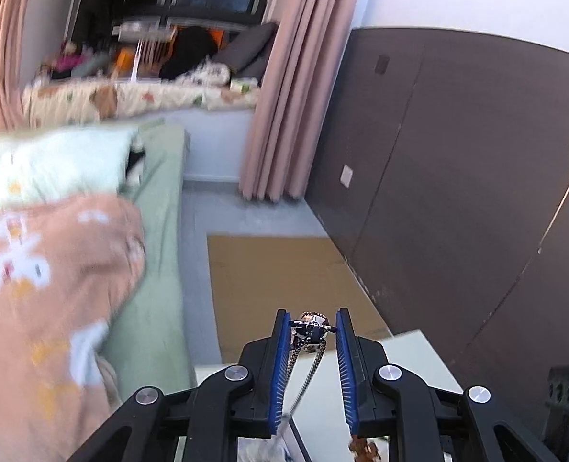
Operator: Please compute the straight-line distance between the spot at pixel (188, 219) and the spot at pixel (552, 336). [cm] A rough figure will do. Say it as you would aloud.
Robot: One hundred sixty-six centimetres.
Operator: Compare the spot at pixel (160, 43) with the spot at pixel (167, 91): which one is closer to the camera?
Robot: The spot at pixel (167, 91).
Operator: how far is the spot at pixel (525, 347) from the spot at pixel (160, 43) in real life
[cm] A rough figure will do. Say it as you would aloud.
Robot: Two hundred seventy-one centimetres.
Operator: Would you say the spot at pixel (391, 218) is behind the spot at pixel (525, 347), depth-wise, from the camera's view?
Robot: Yes.
